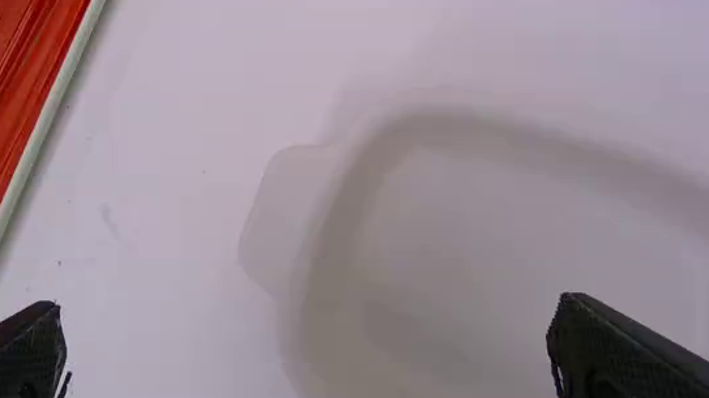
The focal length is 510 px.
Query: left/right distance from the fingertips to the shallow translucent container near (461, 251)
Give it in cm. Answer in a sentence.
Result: Compared with the fingertips, the shallow translucent container near (461, 251) sits off to the side by 6.8cm to the right.
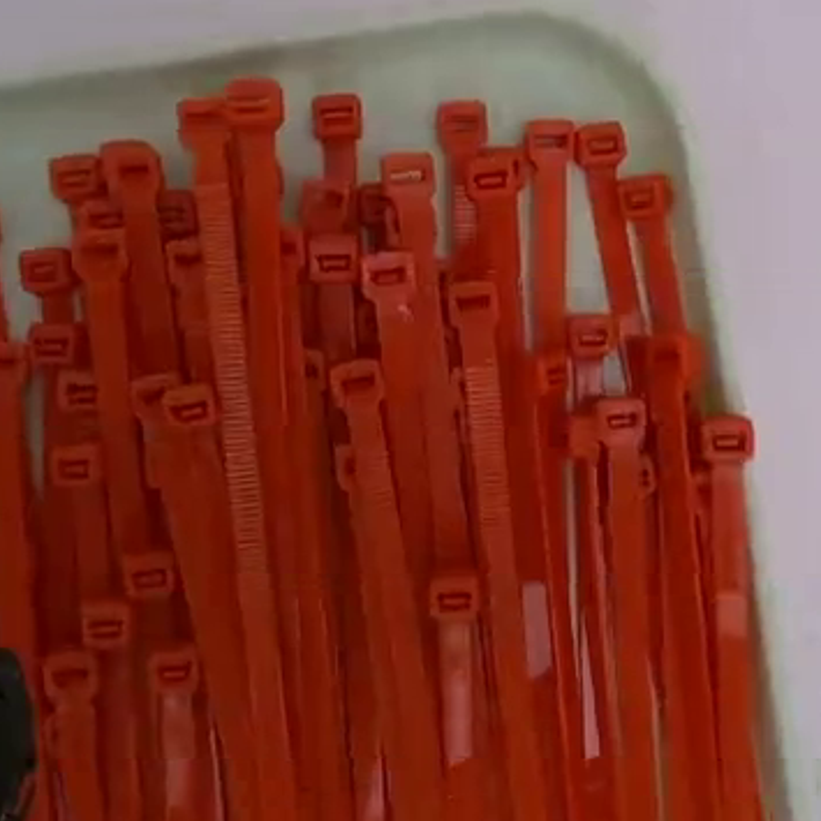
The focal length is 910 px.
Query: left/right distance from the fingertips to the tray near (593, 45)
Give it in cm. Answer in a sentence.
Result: Compared with the fingertips, the tray near (593, 45) sits off to the side by 3.1cm to the right.
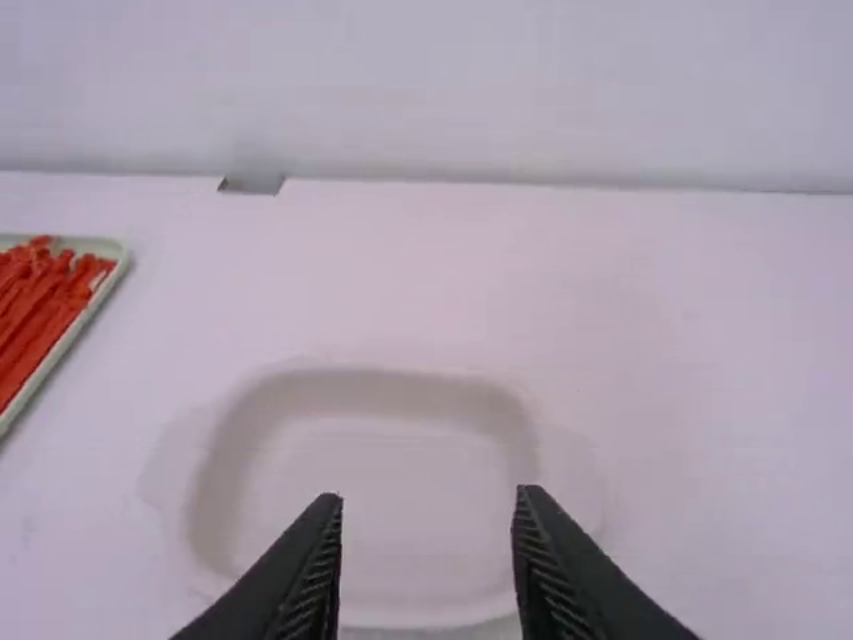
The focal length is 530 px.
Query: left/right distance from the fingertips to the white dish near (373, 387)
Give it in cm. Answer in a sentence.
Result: Compared with the fingertips, the white dish near (373, 387) sits off to the side by 3.6cm to the left.
